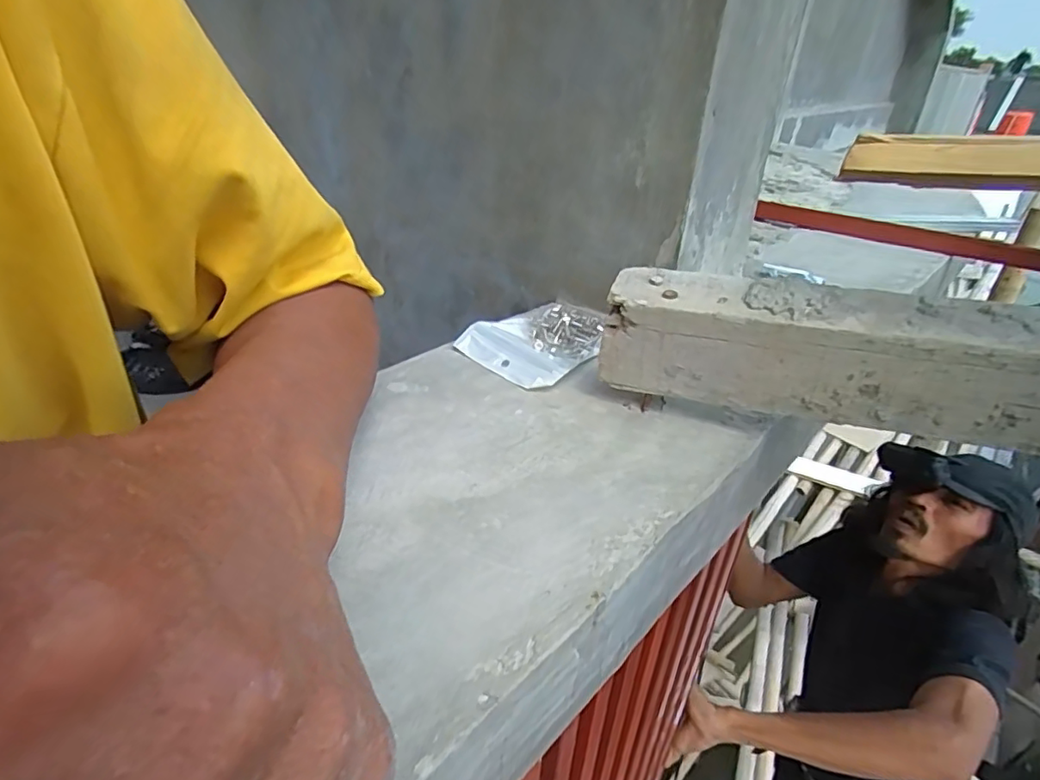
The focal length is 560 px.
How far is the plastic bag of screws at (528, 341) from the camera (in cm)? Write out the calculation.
Endpoints: (459, 352), (604, 315)
Actual size ≈ 10.1 cm
Size in the image = √((604 − 459)² + (352 − 315)²) = 150 px
Distance = focal length × actual size / size in the image = 560 × 10.1 / 150 = 37.7 cm
